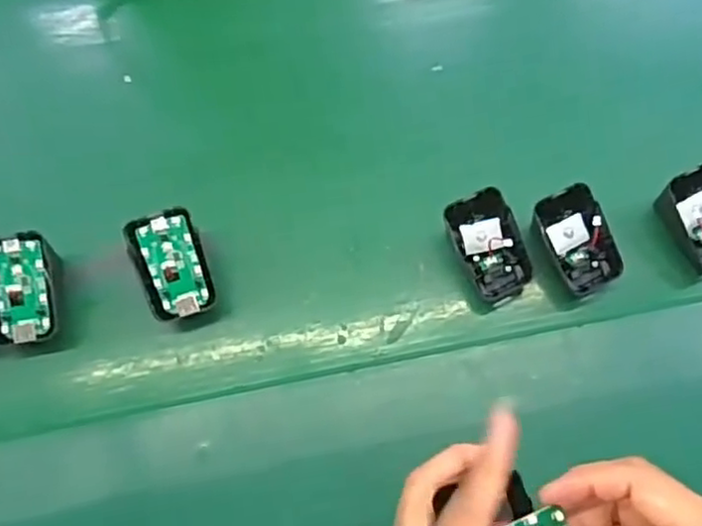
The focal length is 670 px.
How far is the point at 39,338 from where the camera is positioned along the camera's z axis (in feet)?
1.487

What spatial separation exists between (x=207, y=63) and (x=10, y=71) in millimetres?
159

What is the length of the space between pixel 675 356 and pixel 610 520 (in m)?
0.173

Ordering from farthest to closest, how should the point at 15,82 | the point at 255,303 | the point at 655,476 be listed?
the point at 15,82
the point at 255,303
the point at 655,476

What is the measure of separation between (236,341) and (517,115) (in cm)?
33.8

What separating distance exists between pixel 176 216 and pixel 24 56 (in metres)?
0.242

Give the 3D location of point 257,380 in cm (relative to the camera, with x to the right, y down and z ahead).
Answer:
(-5.9, 7.7, 44.6)

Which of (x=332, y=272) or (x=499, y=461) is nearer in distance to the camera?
(x=499, y=461)

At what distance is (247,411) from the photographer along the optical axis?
16.48 inches

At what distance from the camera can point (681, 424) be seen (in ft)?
1.353

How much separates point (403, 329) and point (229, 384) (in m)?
0.119

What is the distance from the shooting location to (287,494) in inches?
19.10

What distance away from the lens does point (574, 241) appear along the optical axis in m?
0.445

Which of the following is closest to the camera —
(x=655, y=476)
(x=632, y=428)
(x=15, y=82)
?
(x=655, y=476)

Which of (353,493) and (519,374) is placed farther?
(353,493)

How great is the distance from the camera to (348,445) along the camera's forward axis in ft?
1.415

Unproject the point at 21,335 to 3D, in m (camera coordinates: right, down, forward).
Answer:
(-0.205, 0.046, 0.451)

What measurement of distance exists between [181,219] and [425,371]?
0.188m

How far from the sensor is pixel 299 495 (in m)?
0.488

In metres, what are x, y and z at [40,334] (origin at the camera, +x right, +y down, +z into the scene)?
(-0.194, 0.046, 0.452)

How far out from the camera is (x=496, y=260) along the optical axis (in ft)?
1.483

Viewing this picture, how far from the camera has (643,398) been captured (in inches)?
16.57
